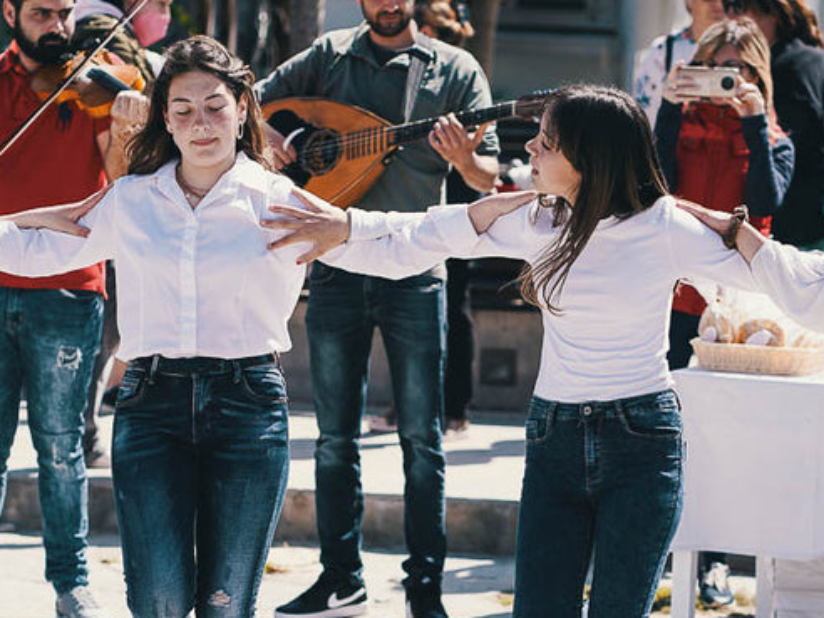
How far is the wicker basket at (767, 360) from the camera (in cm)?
650.8
